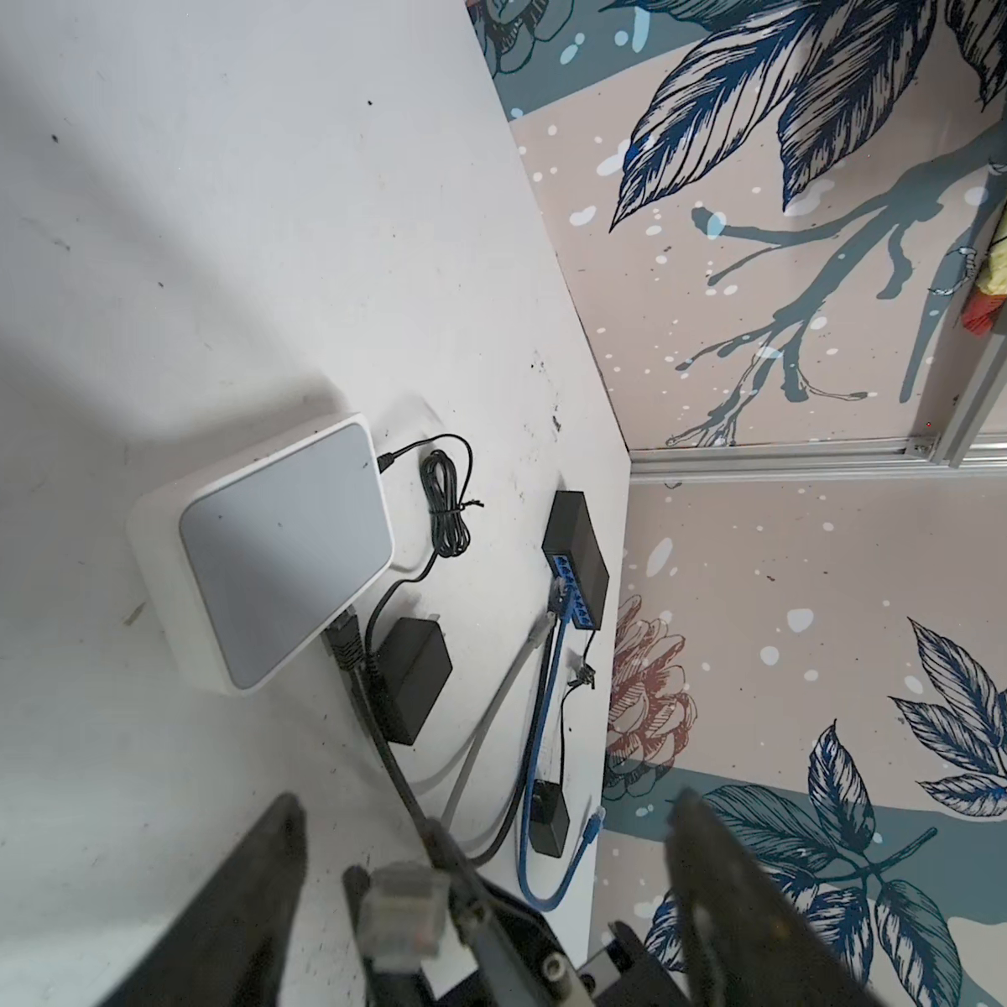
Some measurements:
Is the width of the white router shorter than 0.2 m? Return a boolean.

True

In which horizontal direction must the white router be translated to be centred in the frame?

right

